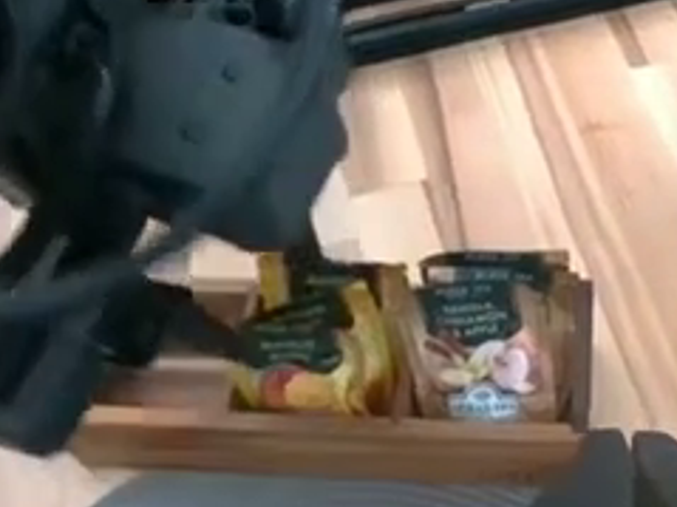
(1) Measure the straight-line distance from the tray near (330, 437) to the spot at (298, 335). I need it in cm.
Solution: around 4.7 centimetres
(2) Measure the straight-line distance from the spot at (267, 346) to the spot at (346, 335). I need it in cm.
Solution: around 3.5 centimetres
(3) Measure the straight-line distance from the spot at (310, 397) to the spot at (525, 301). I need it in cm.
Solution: around 10.4 centimetres
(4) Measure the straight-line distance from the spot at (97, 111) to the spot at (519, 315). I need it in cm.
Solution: around 19.3 centimetres
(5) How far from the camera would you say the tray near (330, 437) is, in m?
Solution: around 0.402 metres
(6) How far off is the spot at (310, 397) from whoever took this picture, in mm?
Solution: around 411 millimetres
